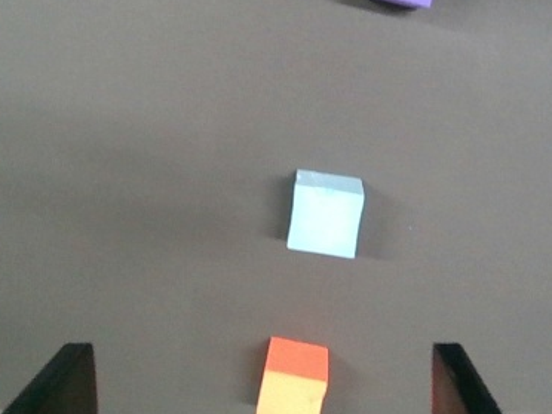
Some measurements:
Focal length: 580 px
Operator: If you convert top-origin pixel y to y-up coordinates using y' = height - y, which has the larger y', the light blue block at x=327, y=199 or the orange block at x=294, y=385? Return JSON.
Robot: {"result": "the light blue block"}
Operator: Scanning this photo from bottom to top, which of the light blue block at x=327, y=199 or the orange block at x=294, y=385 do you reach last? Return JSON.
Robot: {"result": "the light blue block"}
